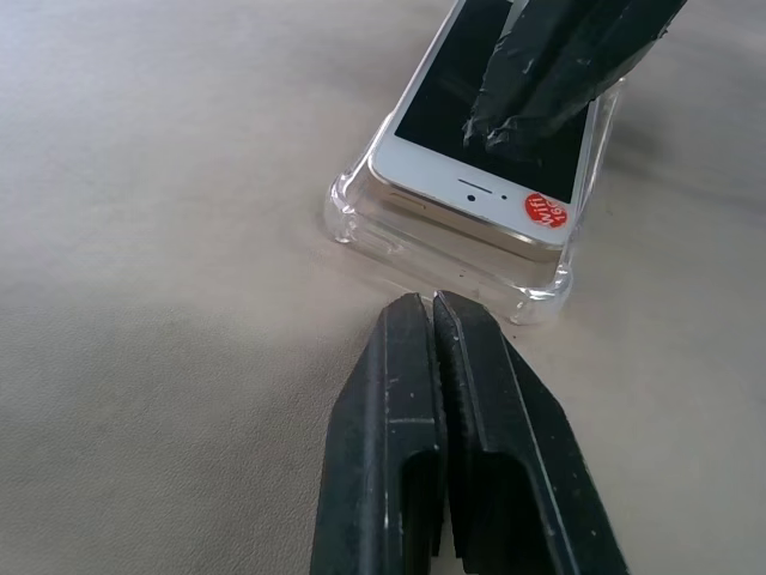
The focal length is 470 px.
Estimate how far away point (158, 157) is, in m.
0.12
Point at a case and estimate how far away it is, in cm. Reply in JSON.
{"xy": [435, 256], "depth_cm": 11.2}
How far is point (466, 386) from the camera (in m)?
0.07
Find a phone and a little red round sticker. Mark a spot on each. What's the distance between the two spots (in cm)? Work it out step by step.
Phone: at (520, 206), depth: about 11.3 cm
Little red round sticker: at (546, 212), depth: about 11.3 cm
Offset in the image plane: about 0.6 cm
Depth offset = 11.3 - 11.3 = 0.0 cm
Straight-line distance = sqrt(offset in the image plane^2 + depth offset^2) = sqrt(0.6^2 + 0.0^2) = 0.6 cm
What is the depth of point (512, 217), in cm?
11.1
